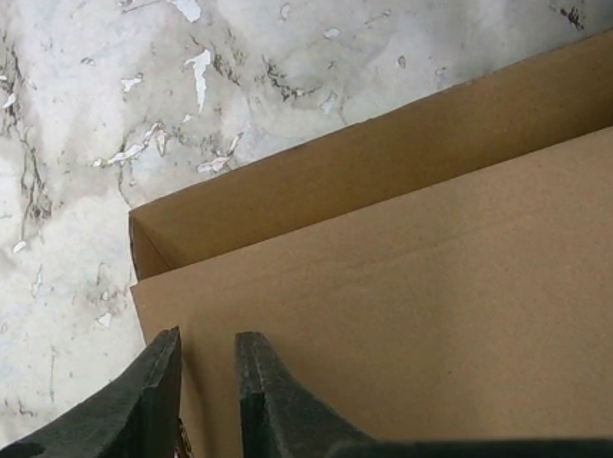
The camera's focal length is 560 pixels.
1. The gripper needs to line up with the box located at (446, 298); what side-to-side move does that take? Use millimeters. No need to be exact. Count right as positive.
+58
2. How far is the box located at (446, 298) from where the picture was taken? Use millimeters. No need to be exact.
136
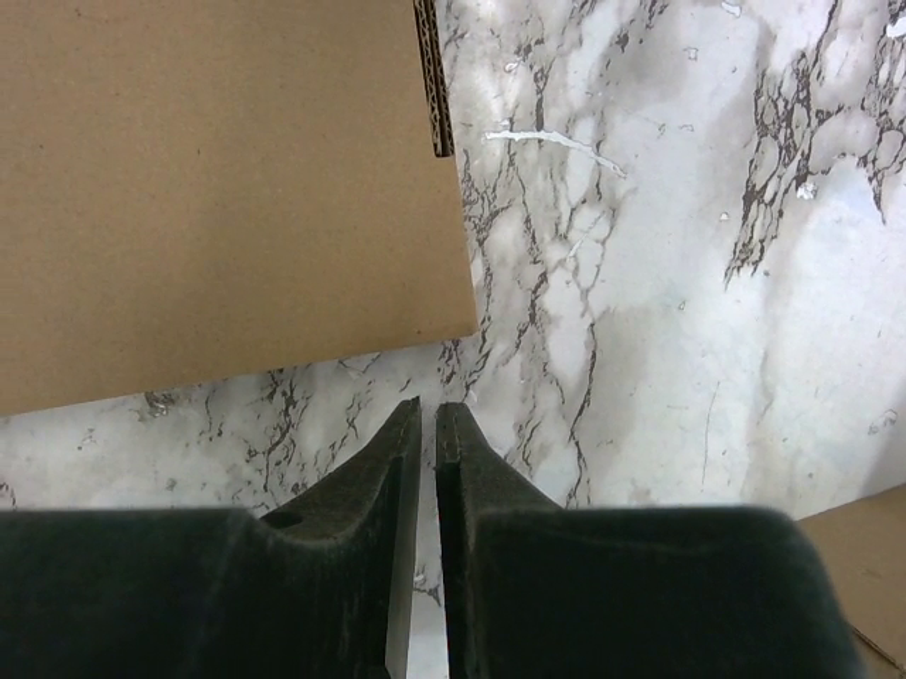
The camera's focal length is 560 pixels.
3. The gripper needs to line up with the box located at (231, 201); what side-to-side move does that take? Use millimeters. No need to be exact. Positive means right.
-39
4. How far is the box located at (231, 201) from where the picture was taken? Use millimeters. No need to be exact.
115
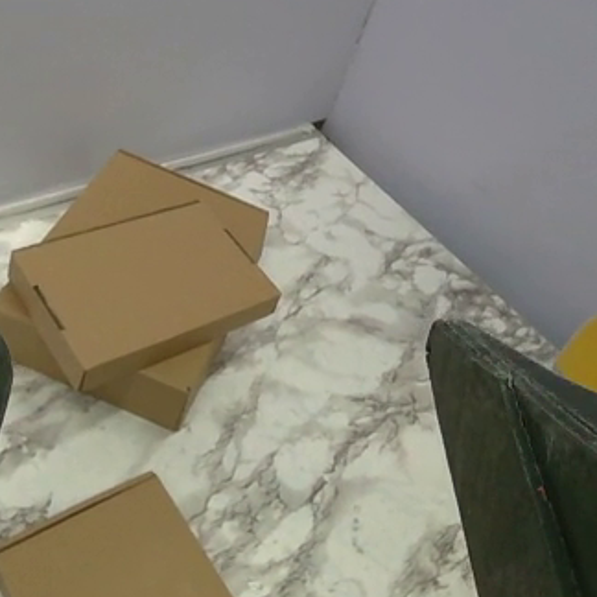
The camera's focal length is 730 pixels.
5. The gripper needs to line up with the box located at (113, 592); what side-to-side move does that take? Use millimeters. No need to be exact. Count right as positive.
-89
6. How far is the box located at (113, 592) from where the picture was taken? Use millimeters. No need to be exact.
494
